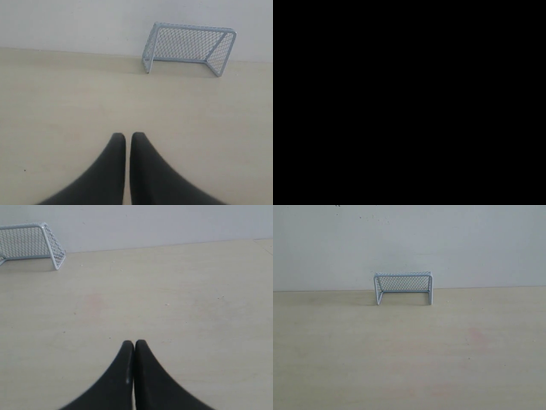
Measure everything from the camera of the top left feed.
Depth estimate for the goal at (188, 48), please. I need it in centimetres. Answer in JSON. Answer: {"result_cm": 71}
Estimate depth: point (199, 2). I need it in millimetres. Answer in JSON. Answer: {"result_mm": 661}
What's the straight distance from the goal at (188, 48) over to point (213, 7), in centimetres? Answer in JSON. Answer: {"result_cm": 12}
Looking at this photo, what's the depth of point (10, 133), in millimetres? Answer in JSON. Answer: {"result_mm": 376}
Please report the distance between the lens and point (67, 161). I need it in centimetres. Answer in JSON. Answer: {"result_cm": 35}
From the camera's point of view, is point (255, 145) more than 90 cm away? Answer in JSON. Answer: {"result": false}
